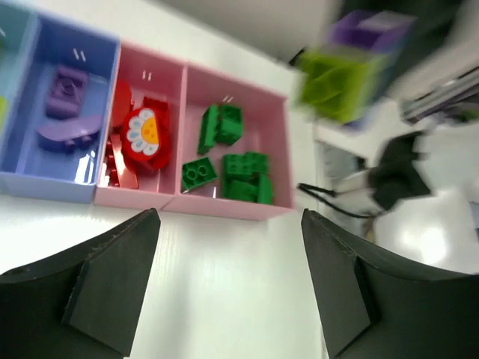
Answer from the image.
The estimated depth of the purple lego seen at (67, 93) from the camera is 31.9 cm.
